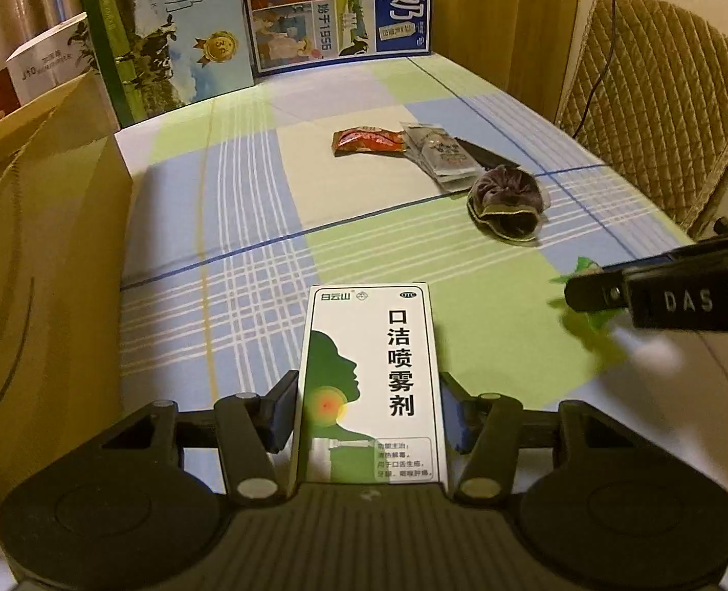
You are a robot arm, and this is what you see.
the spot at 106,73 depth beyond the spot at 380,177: 4.6 cm
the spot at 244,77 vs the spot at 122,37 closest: The spot at 122,37
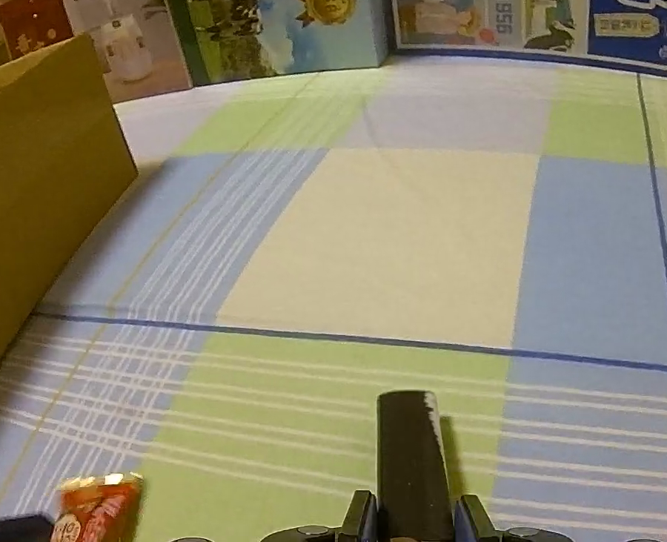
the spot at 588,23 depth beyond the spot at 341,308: 16.3 cm
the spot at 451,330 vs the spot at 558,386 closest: The spot at 558,386
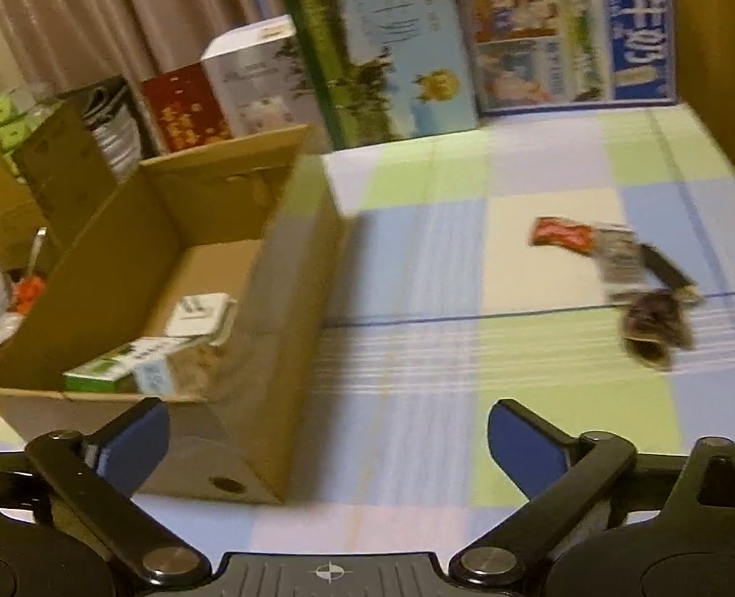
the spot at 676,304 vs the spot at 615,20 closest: The spot at 676,304
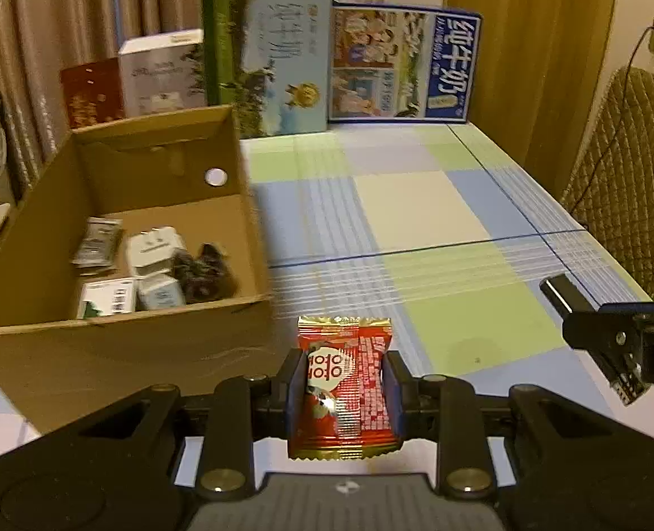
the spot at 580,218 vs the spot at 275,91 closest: The spot at 275,91
